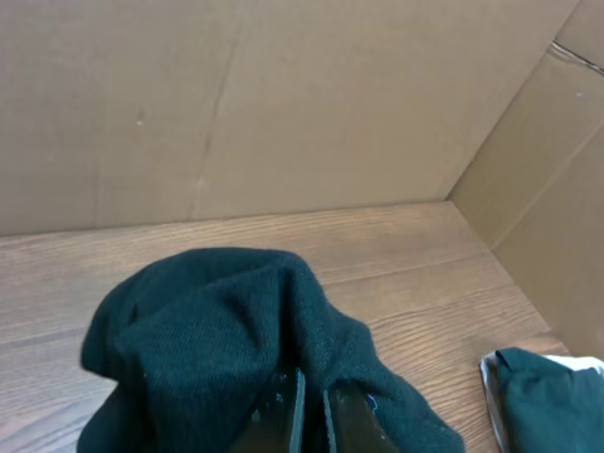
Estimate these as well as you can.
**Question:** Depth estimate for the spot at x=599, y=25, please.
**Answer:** The spot at x=599, y=25 sits about 71.5cm away.

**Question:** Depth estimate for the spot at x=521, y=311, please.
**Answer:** The spot at x=521, y=311 sits about 86.3cm away.

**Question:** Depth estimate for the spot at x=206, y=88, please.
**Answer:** The spot at x=206, y=88 sits about 53.6cm away.

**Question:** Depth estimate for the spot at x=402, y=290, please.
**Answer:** The spot at x=402, y=290 sits about 78.0cm away.

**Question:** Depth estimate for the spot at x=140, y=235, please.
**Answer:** The spot at x=140, y=235 sits about 65.7cm away.

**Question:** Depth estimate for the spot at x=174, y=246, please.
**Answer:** The spot at x=174, y=246 sits about 66.6cm away.

